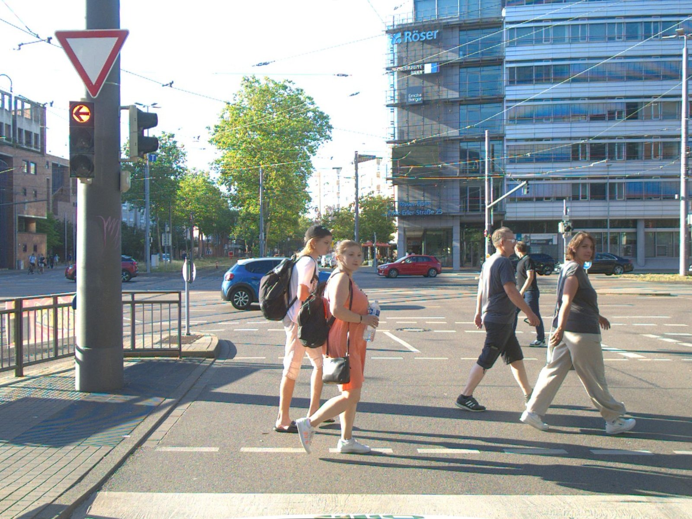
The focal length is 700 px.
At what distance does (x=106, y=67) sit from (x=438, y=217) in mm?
56239

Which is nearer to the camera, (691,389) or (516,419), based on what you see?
(516,419)

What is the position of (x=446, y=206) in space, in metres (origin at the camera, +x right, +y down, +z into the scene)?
(9.23, -4.66, 64.01)

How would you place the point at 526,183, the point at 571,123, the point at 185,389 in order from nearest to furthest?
the point at 185,389
the point at 526,183
the point at 571,123

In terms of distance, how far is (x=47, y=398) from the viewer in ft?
24.7

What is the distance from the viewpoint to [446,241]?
6920 cm

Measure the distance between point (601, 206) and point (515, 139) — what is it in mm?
9145

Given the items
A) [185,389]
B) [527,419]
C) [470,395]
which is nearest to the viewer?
[527,419]

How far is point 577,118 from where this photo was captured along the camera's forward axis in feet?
199

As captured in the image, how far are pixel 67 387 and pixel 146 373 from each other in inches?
43.5

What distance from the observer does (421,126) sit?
209 feet

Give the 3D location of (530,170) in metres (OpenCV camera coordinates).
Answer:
(16.01, -7.42, 61.07)

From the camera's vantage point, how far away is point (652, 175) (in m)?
60.2

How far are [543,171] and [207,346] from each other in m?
54.1

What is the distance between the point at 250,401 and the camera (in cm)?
749

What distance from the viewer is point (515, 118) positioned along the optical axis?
201 ft

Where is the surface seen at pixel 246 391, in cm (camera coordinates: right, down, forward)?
(-114, 144, 799)

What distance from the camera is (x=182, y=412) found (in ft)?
22.8

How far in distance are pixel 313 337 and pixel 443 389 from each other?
3332 mm

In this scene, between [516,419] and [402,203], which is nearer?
[516,419]

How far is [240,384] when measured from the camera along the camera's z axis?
842 centimetres

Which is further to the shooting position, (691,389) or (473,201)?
(473,201)

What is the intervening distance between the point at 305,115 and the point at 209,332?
6216cm
